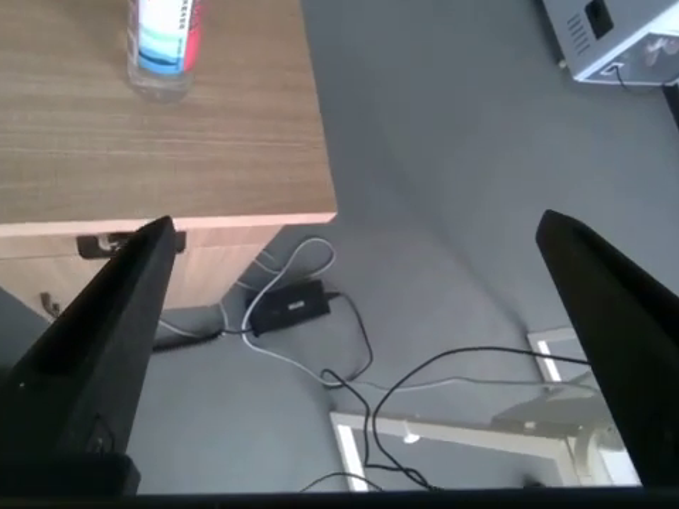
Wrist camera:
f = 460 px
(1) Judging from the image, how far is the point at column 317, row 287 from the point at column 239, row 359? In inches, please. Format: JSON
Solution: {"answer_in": 10.5}
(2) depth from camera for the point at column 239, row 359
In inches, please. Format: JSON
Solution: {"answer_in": 43.7}
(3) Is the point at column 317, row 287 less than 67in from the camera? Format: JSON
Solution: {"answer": true}
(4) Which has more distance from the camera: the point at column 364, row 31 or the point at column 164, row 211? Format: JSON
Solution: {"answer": "point at column 364, row 31"}
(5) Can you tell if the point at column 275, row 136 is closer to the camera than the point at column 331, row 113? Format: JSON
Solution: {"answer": true}
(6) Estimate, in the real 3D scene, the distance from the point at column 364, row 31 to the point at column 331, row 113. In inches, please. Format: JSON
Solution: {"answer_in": 15.3}
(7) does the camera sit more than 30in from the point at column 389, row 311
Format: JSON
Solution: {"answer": true}
